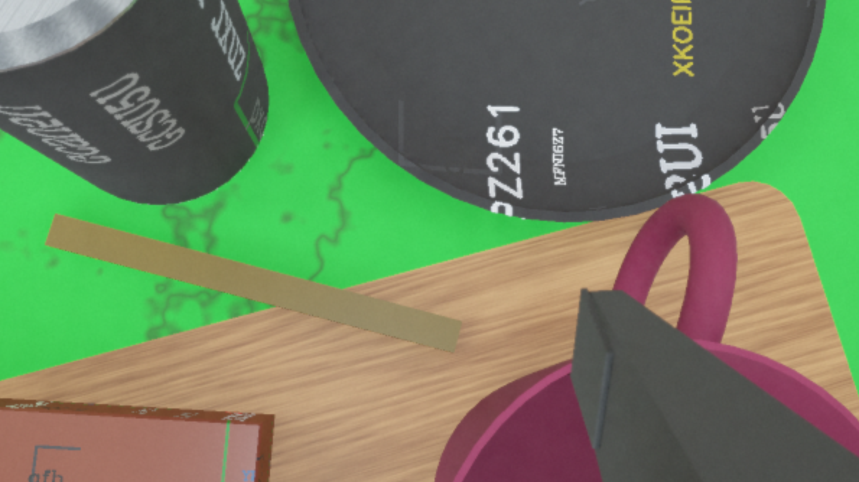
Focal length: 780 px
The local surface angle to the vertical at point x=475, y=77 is 90 deg.
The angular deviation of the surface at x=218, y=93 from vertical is 0 deg.
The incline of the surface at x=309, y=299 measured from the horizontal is 0 deg.
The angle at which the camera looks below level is 81 deg.
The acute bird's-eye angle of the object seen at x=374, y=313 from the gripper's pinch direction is 15 deg.
